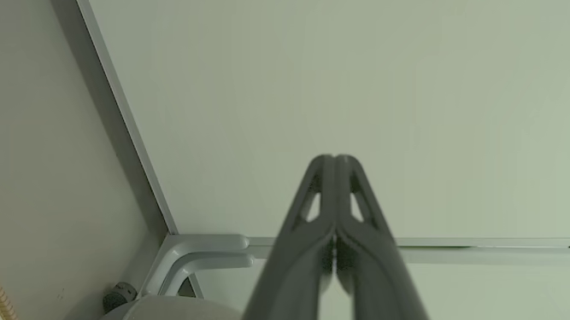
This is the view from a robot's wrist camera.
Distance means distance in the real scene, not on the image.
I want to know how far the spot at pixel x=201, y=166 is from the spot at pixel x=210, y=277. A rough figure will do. I'd say 32 centimeters.
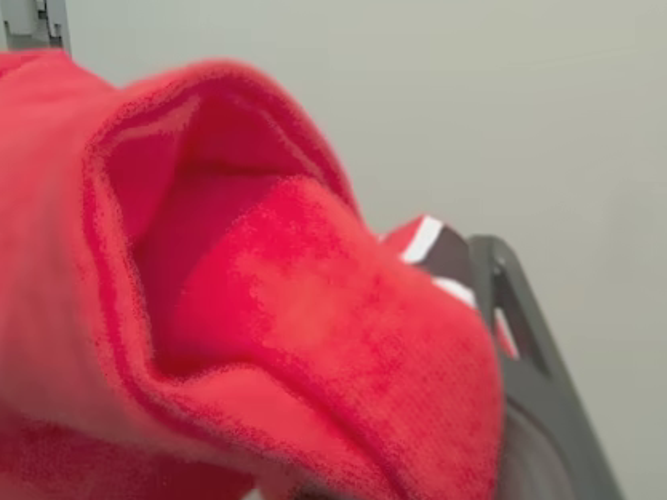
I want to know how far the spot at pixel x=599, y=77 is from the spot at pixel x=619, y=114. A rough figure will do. I'd say 3 centimeters.
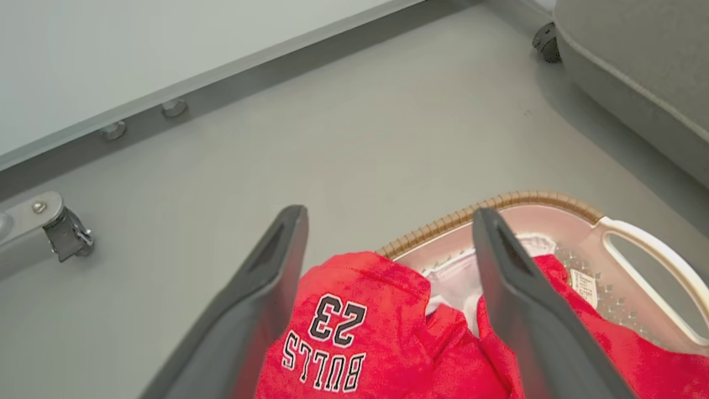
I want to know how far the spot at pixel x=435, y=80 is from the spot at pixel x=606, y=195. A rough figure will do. I'd say 29 centimeters.
